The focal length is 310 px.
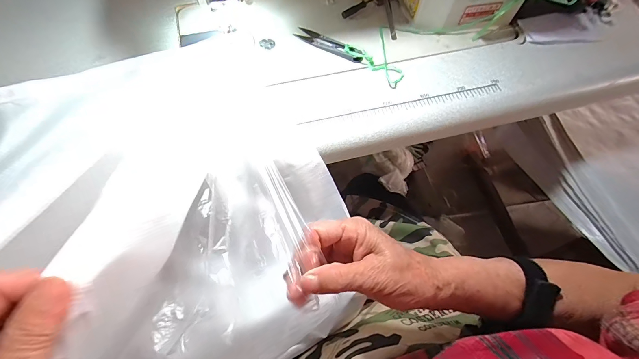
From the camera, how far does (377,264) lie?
23.5 cm

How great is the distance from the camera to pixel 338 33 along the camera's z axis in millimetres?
422

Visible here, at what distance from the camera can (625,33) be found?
50.7cm

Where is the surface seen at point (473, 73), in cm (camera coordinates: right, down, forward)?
(19.7, -13.6, 39.5)

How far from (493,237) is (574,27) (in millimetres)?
640

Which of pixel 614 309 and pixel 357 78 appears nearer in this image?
pixel 614 309

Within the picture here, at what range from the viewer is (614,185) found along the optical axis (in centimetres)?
47.4

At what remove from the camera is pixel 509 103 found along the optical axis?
38.1 cm

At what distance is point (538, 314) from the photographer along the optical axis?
0.262 metres

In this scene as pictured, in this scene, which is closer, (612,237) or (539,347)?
(539,347)

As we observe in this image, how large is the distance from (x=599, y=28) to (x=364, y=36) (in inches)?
12.15

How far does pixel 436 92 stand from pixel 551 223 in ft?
2.507

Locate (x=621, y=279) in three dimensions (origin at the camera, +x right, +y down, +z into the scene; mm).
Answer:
(269, 89, 275)

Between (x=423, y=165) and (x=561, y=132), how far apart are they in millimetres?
440

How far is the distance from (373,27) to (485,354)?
1.306 feet

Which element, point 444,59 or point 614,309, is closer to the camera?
point 614,309

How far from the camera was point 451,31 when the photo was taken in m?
0.425

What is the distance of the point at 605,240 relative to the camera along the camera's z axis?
0.498 m

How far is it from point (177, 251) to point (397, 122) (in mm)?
281

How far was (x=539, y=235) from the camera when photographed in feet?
3.067

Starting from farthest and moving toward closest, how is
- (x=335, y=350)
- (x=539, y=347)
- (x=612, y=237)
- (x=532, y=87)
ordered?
(x=612, y=237), (x=532, y=87), (x=335, y=350), (x=539, y=347)

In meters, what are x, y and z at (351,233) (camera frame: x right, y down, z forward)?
(0.026, 0.043, 0.246)

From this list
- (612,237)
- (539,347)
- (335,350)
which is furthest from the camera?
(612,237)
